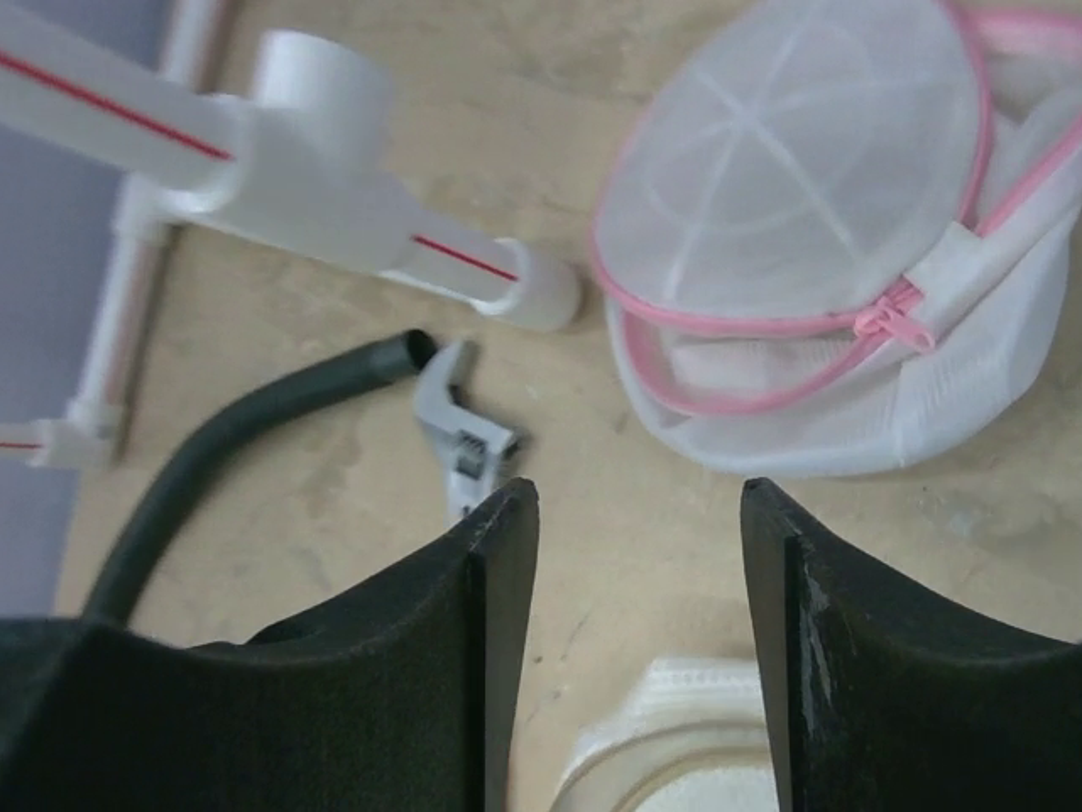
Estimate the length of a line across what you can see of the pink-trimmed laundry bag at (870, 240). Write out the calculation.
Actual span ~ 16.9 cm
Opposite edges: (599, 208), (1067, 264)
Span in pixels = sqrt((1067 - 599)**2 + (264 - 208)**2) = 471 px
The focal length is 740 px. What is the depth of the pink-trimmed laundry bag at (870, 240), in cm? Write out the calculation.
Depth = focal length * actual span / span in pixels = 740 * 16.9 / 471 = 26.6 cm
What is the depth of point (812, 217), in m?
0.24
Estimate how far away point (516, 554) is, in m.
0.12
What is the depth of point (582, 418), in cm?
33.8
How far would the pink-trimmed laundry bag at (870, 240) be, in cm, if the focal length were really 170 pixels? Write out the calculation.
Depth = focal length * actual span / span in pixels = 170 * 16.9 / 471 = 6.1 cm
